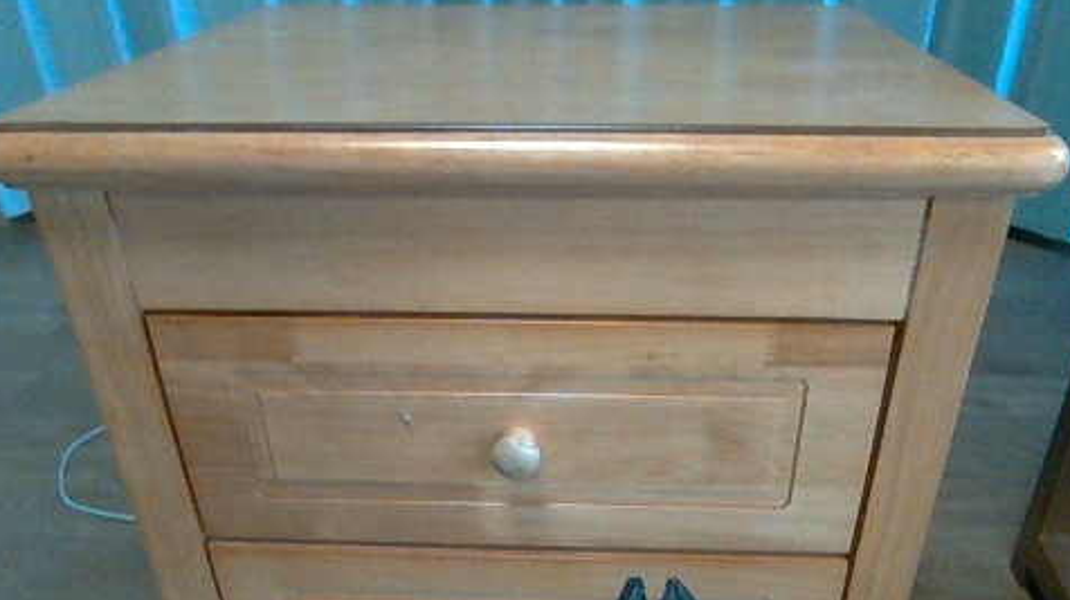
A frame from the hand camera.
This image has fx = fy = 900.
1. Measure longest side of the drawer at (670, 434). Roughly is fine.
14 inches
